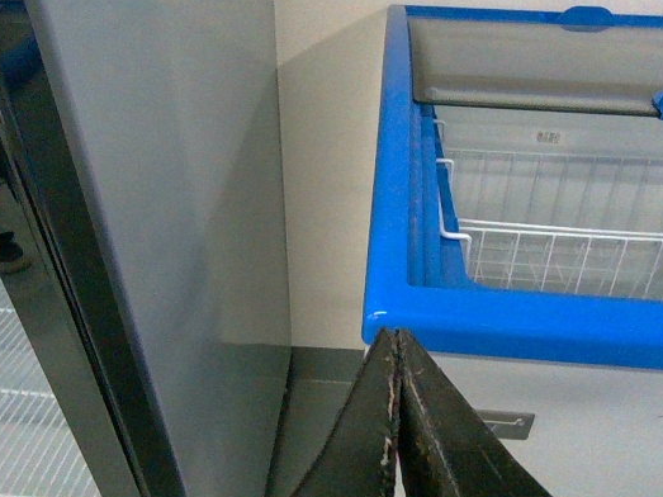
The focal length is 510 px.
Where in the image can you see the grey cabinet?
(156, 180)

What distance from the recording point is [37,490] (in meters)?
0.68

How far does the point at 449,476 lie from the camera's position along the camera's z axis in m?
0.06

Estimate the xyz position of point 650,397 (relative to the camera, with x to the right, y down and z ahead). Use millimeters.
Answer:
(168, 78, 261)

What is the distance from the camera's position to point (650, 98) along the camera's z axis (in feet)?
1.38

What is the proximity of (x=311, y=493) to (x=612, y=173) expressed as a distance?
83.4 centimetres

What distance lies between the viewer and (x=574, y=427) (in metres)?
0.28

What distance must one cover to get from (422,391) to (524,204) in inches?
31.15

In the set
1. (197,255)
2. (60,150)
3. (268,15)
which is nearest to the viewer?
(60,150)

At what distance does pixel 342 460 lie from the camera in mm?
66

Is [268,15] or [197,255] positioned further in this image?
[268,15]

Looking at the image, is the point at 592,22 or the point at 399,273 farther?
the point at 592,22

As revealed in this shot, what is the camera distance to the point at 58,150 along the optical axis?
0.791ft

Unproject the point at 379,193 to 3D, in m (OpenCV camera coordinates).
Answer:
(0.030, -0.034, 0.310)

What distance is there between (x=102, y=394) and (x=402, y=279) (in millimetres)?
207

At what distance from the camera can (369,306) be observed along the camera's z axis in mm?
247

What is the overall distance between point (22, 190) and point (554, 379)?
0.898 feet

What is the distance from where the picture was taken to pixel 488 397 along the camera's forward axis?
0.27 m
